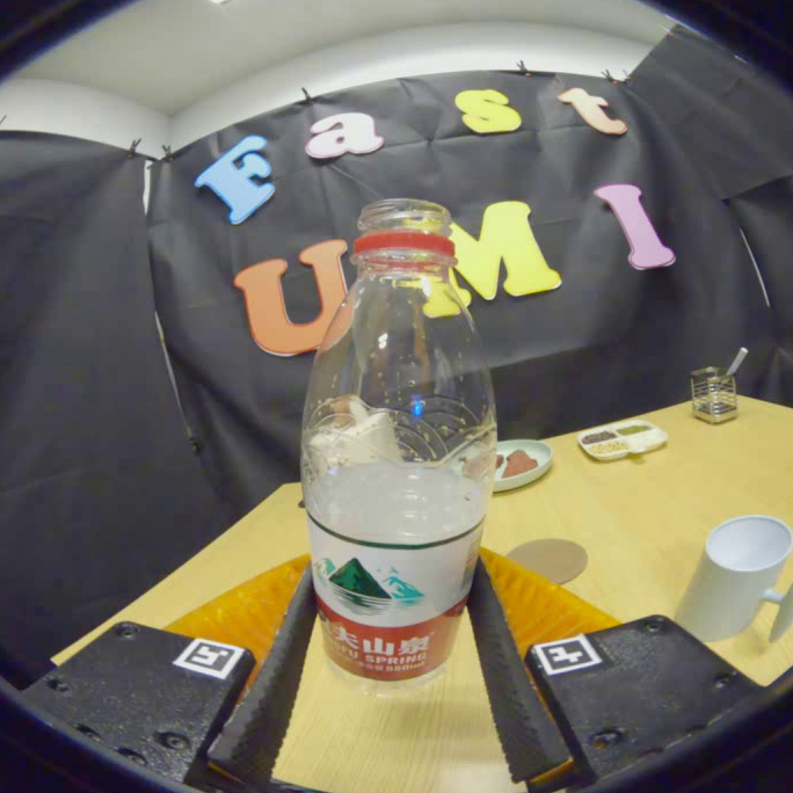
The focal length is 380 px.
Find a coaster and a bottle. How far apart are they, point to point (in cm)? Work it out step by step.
Coaster: pixel (550, 557), depth: about 36.5 cm
Bottle: pixel (401, 406), depth: about 9.8 cm
Offset in the image plane: about 26.0 cm
Depth offset = 36.5 - 9.8 = 26.7 cm
Straight-line distance = sqrt(offset in the image plane^2 + depth offset^2) = sqrt(26.0^2 + 26.7^2) = 37.3 cm
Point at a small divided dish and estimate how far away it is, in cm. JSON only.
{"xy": [627, 437], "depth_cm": 61.4}
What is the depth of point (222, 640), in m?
0.080
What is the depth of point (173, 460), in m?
0.885
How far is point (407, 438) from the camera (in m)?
0.098
